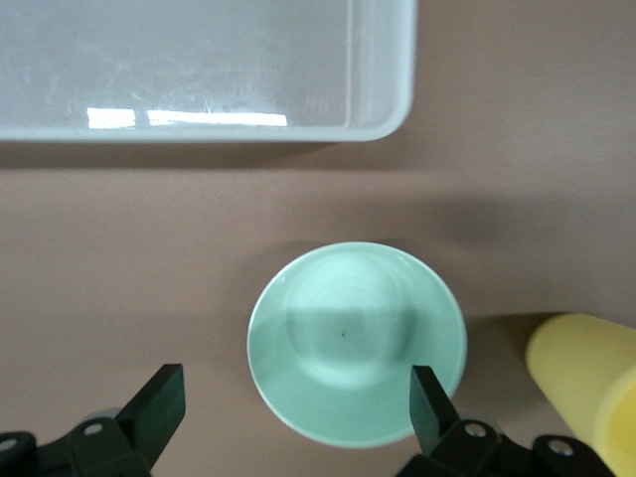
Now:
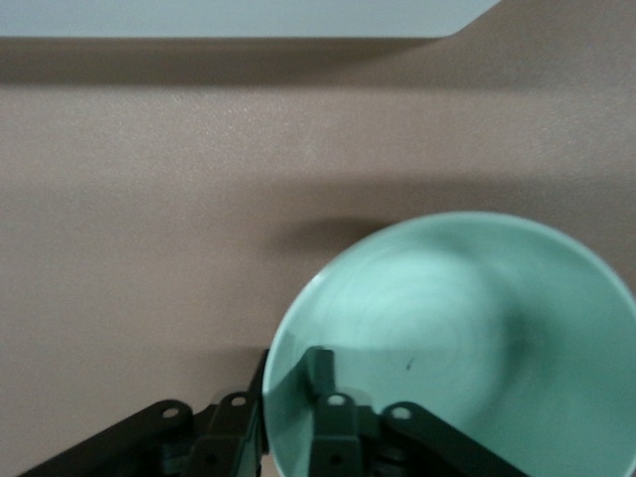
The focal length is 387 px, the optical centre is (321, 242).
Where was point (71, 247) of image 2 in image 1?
[111, 270]
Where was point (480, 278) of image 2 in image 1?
[374, 286]
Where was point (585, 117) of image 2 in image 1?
[435, 186]
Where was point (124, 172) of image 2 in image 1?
[147, 221]
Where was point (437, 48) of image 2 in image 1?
[343, 145]
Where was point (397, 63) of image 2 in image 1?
[318, 154]
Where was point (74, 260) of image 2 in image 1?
[113, 278]
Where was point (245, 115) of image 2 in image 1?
[225, 186]
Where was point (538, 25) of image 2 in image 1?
[403, 131]
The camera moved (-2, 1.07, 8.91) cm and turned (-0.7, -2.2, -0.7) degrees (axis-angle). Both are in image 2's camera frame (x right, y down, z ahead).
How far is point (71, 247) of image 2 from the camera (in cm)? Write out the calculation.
Match in image 1: (111, 270)
Lens distortion: small
Without the rotation = (111, 270) rotated by (0.7, 2.2, 0.7) degrees = (130, 262)
Parallax in x = 130 - 71 = 59 px
Pixels from centre = 130 - 321 = -191 px
Depth = (focal length * move right - pixels from centre * move ahead) / parallax = (387 * (-2) - (-191) * 8.91) / 59 = (-774 - (-1701.81)) / 59 = 927.81 / 59 = 15.7 cm
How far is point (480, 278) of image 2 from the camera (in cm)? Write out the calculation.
Match in image 1: (374, 286)
Lens distortion: small
Without the rotation = (374, 286) rotated by (0.7, 2.2, 0.7) degrees = (389, 282)
Parallax in x = 389 - 480 = -91 px
Pixels from centre = 389 - 321 = 68 px
Depth = (focal length * move right - pixels from centre * move ahead) / parallax = (387 * (-2) - 68 * 8.91) / (-91) = (-774 - 605.88) / (-91) = -1379.88 / (-91) = 15.2 cm
